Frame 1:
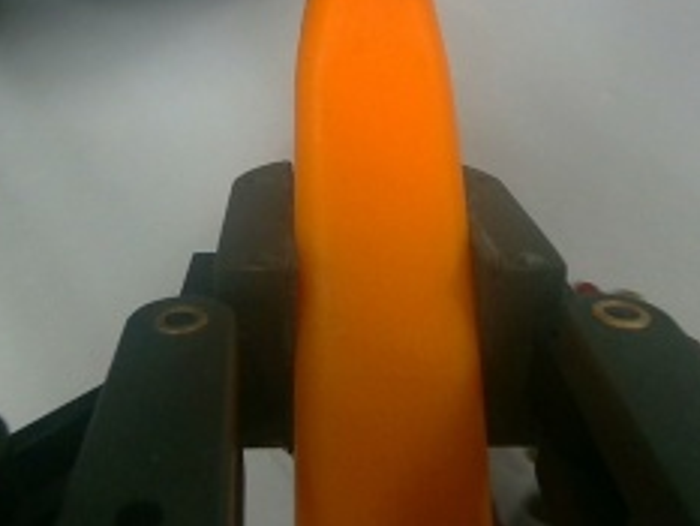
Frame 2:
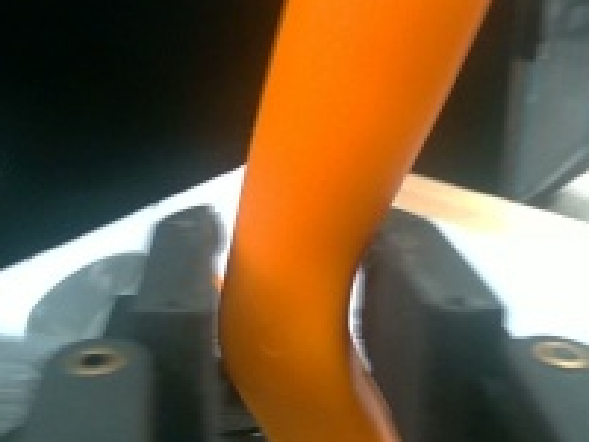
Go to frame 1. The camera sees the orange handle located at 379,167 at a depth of 8.6 cm.
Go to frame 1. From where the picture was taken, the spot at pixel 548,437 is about 7.9 cm away.
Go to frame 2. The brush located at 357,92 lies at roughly 8.0 cm from the camera.
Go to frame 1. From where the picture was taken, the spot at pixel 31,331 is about 16.3 cm away.
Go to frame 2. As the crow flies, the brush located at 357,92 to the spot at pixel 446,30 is 1.2 cm.
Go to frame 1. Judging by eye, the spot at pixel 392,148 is 8.6 cm from the camera.
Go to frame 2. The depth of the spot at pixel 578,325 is 39.2 cm.
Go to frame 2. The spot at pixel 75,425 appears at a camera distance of 5.9 cm.
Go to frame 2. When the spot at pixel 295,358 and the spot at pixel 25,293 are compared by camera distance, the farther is the spot at pixel 25,293.
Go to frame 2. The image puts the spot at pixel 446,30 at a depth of 8.0 cm.
